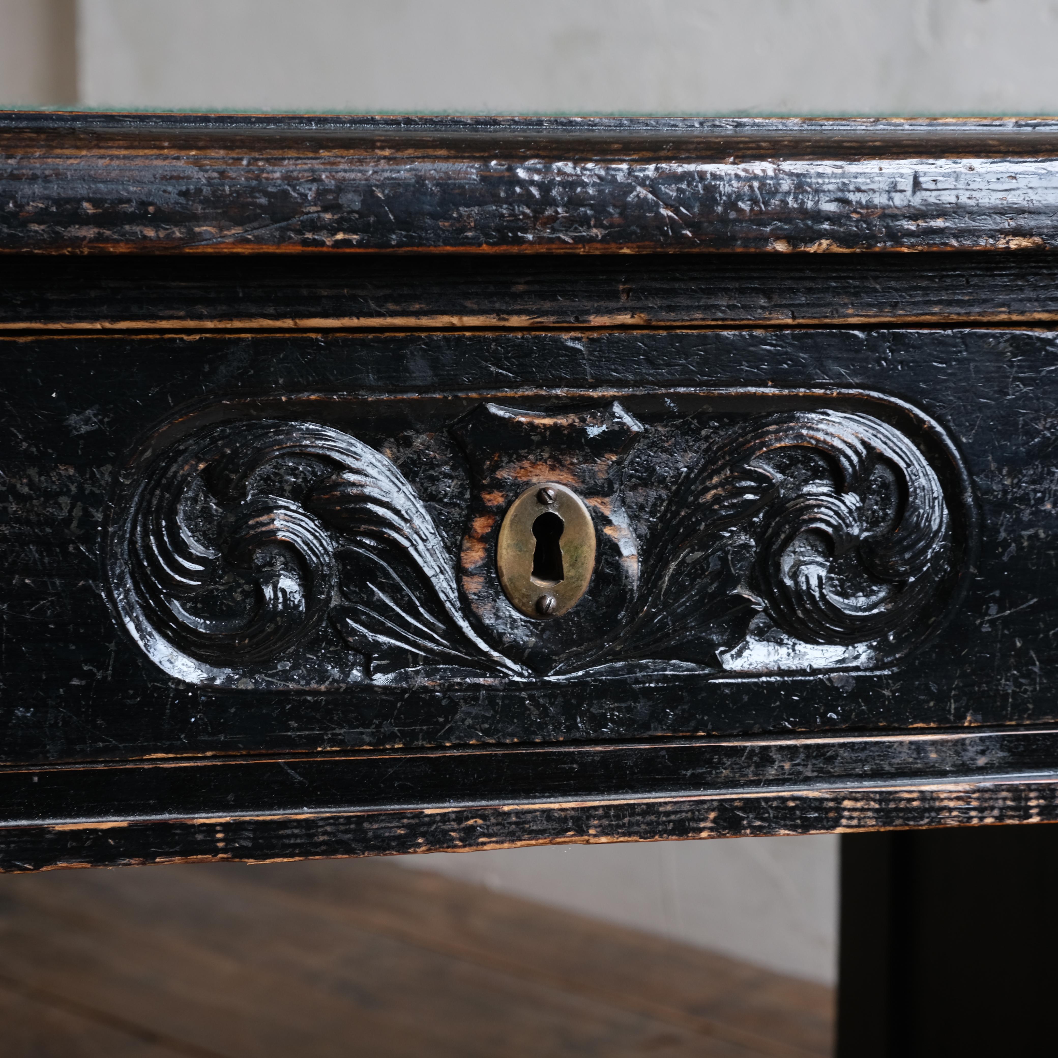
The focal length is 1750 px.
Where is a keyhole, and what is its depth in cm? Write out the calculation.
Pixel: (547, 549)
Endpoints: (547, 583), (548, 511)
Size in pixels = √((548 - 547)² + (583 - 511)²) = 72 px
True size ≈ 1.9 cm
Distance from the camera = focal length × true size / size in pixels = 1750 × 1.9 / 72 = 46.2 cm
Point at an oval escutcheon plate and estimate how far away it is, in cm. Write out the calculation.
Pixel: (546, 551)
Endpoints: (541, 620), (551, 481)
Size in pixels = √((551 - 541)² + (620 - 481)²) = 139 px
True size ≈ 3.7 cm
Distance from the camera = focal length × true size / size in pixels = 1750 × 3.7 / 139 = 46.6 cm
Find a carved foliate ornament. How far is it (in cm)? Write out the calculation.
Pixel: (440, 610)
Endpoints: (110, 565), (961, 540)
Size in pixels = √((961 - 110)² + (565 - 540)²) = 851 px
True size ≈ 22.4 cm
Distance from the camera = focal length × true size / size in pixels = 1750 × 22.4 / 851 = 46.1 cm
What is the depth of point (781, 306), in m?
0.45
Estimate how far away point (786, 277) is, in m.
0.45
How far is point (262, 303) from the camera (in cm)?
43.6
